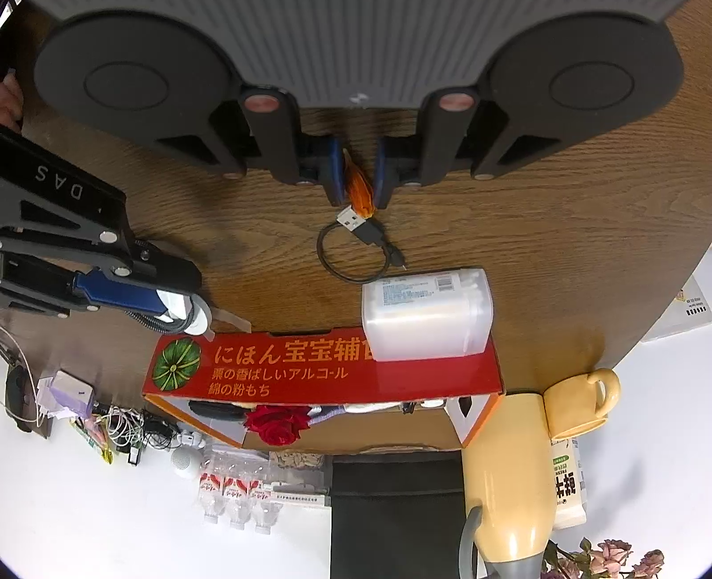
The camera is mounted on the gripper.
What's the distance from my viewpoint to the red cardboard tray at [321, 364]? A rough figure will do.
10 in

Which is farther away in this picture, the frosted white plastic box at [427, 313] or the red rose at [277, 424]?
The red rose

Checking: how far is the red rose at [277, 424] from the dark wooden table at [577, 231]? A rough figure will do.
11 in

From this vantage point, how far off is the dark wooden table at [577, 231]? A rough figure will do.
7 in

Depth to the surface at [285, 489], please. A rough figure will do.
19 in

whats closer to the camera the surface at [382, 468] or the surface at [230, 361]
The surface at [230, 361]

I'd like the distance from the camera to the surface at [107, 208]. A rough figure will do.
4 in

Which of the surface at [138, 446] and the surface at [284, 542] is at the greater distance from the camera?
The surface at [138, 446]

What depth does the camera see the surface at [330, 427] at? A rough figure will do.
17 in

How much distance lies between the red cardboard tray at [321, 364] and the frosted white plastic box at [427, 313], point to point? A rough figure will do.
4 in

